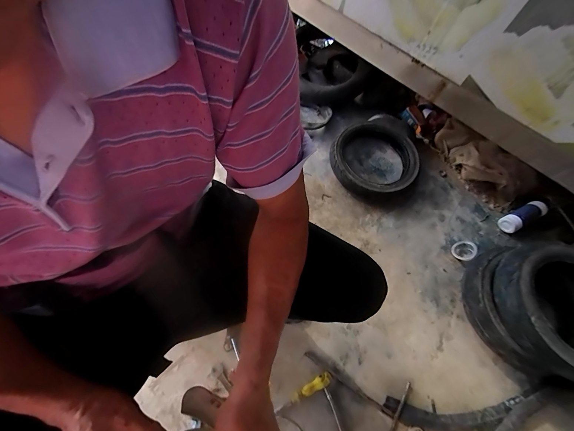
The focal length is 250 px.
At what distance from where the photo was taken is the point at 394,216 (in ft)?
3.141

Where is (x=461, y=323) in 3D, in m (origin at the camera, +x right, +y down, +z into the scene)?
(0.564, 0.348, 0.812)

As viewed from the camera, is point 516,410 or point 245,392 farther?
point 516,410

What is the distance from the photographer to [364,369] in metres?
0.738

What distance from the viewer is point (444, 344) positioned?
2.569 ft

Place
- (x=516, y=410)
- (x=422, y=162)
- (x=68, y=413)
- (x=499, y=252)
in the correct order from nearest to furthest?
(x=68, y=413) < (x=516, y=410) < (x=499, y=252) < (x=422, y=162)

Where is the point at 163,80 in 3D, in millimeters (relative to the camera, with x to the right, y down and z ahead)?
(-92, -100, 187)

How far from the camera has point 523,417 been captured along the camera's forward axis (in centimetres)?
67.9

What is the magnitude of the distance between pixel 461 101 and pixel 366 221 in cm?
48.7

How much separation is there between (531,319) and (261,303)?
2.583 ft

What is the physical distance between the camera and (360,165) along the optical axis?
1050 mm

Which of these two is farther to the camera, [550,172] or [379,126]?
[379,126]

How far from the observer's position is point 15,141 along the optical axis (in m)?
0.168

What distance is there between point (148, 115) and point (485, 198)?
1.189 metres

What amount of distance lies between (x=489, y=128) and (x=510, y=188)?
32.9 centimetres

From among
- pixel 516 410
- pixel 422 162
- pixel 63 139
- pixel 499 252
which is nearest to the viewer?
pixel 63 139

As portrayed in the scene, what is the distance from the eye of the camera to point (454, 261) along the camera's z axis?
887 mm

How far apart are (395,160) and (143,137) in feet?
3.454

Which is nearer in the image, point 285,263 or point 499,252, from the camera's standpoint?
point 285,263

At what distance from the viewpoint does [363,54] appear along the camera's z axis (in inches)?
37.28

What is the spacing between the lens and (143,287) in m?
0.382

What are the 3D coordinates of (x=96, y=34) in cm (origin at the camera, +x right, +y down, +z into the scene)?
(-11.0, -10.5, 14.6)

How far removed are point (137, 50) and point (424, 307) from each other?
94.7cm
